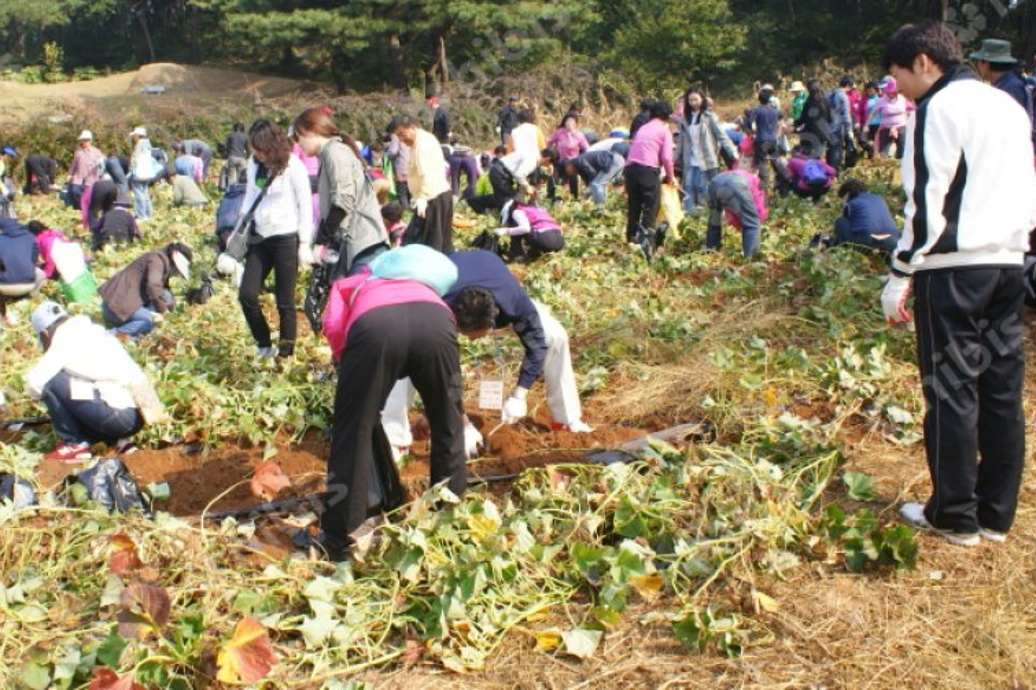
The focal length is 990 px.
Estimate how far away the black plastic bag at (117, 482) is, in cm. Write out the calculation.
Edge pixels: (96, 460), (129, 512)
Actual span ~ 27.7 cm
Span in pixels = sqrt((129 - 96)**2 + (512 - 460)**2) = 62 px
Distance = focal length * actual span / span in pixels = 990 * 27.7 / 62 = 442.3 cm
